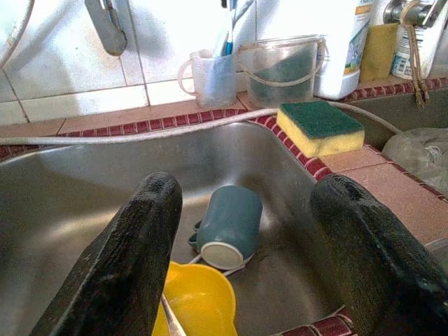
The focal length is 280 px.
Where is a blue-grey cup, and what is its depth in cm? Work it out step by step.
Location: (229, 225)
Opposite edges: (204, 215), (257, 241)
Size in the image = √((257 − 204)² + (241 − 215)²) = 59 px
True size ≈ 7.9 cm
Depth = focal length × true size / size in the image = 280 × 7.9 / 59 = 37.5 cm
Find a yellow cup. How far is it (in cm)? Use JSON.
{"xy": [198, 305], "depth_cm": 31.5}
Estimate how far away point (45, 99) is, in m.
0.429
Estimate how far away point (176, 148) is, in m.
0.425
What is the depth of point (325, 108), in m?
0.358
